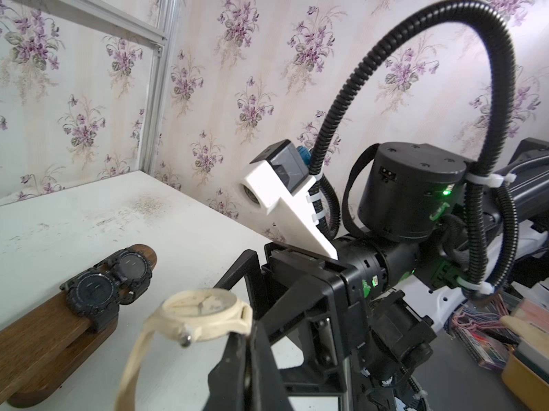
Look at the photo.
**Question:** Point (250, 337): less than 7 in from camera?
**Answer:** yes

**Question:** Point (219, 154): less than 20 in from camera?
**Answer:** no

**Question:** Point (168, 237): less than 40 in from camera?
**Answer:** yes

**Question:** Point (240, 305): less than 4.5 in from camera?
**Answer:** yes

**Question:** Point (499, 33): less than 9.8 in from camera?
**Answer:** yes

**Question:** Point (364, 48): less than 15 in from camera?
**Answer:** no

